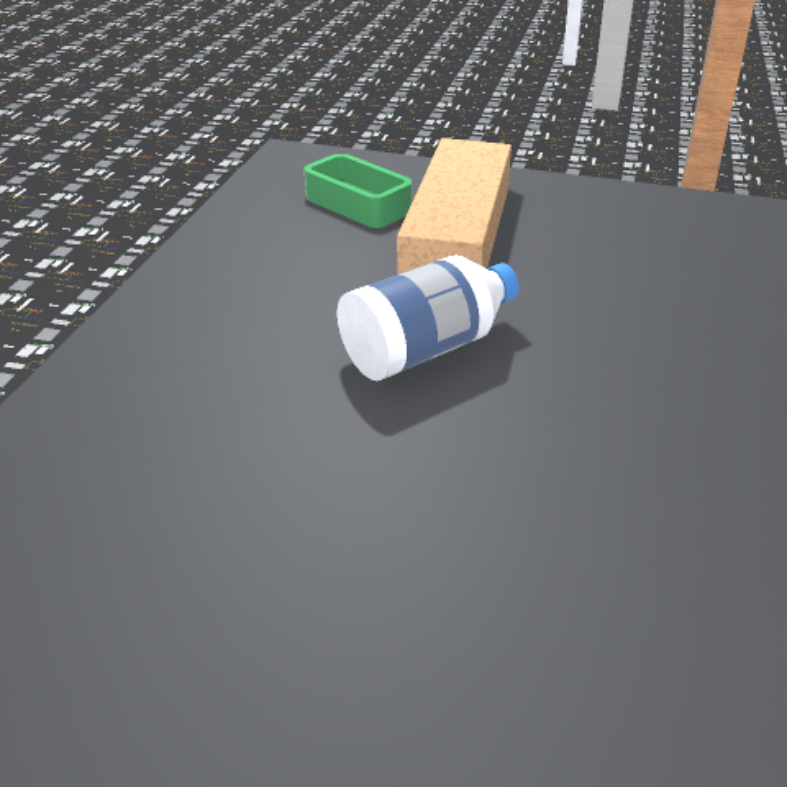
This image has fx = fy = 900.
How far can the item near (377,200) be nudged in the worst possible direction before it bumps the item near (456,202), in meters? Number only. 0.016
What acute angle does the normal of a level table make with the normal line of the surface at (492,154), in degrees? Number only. 0
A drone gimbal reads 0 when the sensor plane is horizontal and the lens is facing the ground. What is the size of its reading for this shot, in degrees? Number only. 53
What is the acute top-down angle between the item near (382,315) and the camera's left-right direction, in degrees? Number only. 35
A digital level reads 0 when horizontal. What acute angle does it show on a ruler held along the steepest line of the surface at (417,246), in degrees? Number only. 88
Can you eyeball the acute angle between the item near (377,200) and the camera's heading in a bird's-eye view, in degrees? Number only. 47
